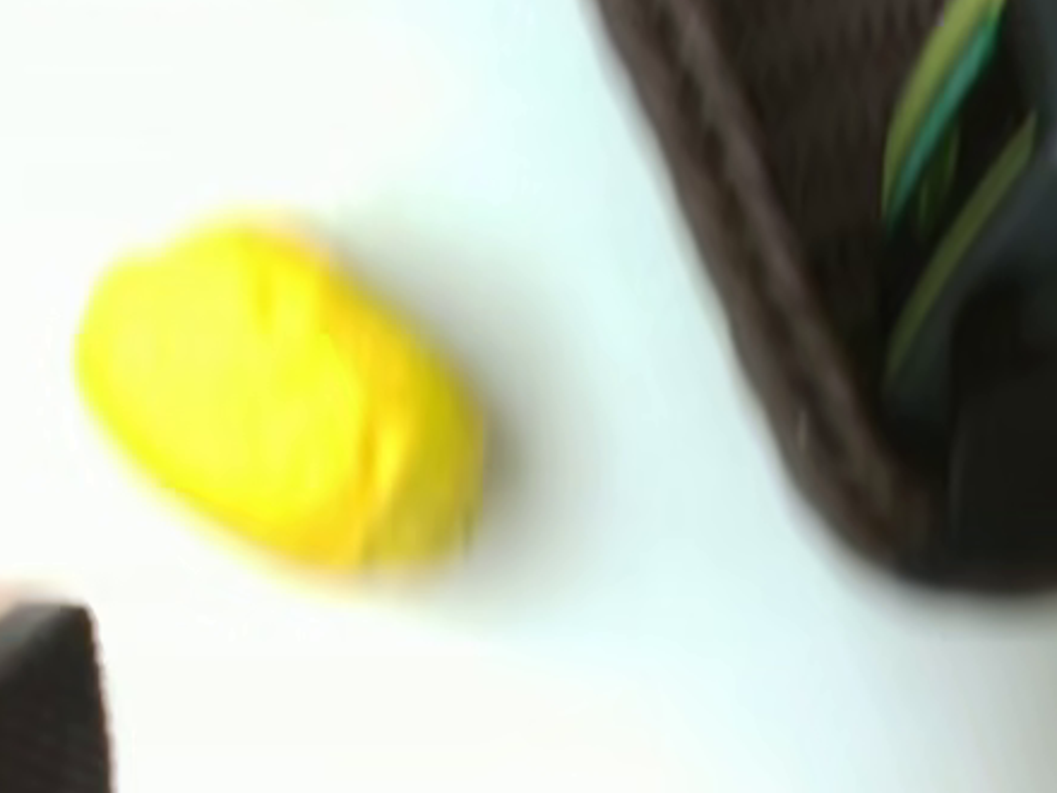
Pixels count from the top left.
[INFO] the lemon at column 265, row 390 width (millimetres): 48
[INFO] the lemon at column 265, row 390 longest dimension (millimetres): 79
